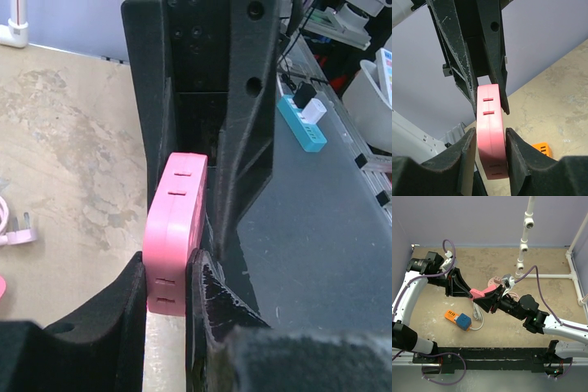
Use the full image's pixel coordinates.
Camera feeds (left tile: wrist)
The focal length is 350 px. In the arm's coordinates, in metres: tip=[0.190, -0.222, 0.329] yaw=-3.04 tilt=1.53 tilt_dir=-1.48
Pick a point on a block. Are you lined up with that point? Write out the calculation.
Block: at (171, 229)
Where the gripper would land if lowered straight down: (173, 256)
Gap right in the picture: about -0.008 m
Gap up in the picture: about -0.005 m, ignoring height (the point only appears above the landing spot because of the viewpoint)
Picture right, in the arm's axes = (cos(yaw), sin(yaw)) = (cos(-3.04), sin(-3.04)) = (-0.995, -0.101)
Picture up, in the arm's axes = (-sin(yaw), cos(yaw)) = (0.101, -0.995)
Move = gap right * picture right + gap up * picture up = -0.008 * (-0.995, -0.101) + (-0.005) * (0.101, -0.995) = (0.007, 0.006) m
Target = tip + move = (0.190, -0.222) + (0.007, 0.006) = (0.197, -0.216) m
Distance to move = sqrt(0.007^2 + 0.006^2) = 0.009 m
Lined up (within 0.02 m)? 0.009 < 0.02, so yes
